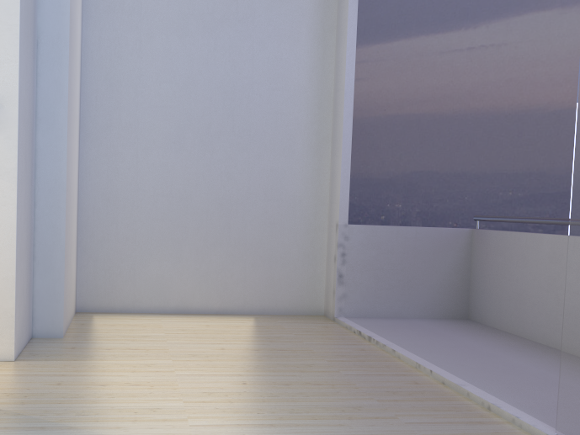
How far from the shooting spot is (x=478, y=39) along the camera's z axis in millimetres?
8868

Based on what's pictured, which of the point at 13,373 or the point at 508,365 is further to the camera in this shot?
the point at 508,365

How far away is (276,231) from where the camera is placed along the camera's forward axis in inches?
242

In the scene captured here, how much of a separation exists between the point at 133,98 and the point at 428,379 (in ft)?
10.8

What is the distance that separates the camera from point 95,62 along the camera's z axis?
5.83m

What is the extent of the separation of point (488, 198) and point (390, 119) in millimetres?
1659

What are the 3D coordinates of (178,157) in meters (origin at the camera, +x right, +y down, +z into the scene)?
(-0.89, -0.48, 5.97)

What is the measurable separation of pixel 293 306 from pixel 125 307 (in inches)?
54.4

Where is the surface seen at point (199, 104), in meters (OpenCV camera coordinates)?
(-0.72, -0.90, 6.00)

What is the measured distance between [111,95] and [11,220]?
2.17m

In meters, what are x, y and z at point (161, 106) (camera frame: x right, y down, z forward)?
(-1.02, -0.88, 5.94)

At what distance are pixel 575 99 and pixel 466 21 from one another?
1.62 meters

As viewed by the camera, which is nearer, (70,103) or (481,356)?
(481,356)

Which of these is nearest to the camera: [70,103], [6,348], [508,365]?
[6,348]

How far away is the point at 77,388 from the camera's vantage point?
11.2 feet

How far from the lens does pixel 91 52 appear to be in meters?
5.82

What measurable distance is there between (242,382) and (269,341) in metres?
1.22

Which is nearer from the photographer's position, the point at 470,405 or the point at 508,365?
the point at 470,405

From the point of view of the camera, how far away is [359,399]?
346cm

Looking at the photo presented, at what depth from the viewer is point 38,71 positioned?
462 centimetres

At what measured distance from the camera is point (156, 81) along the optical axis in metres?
5.93

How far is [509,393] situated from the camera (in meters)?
3.58

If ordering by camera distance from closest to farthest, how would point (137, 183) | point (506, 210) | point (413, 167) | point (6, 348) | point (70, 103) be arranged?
point (6, 348) < point (70, 103) < point (137, 183) < point (506, 210) < point (413, 167)
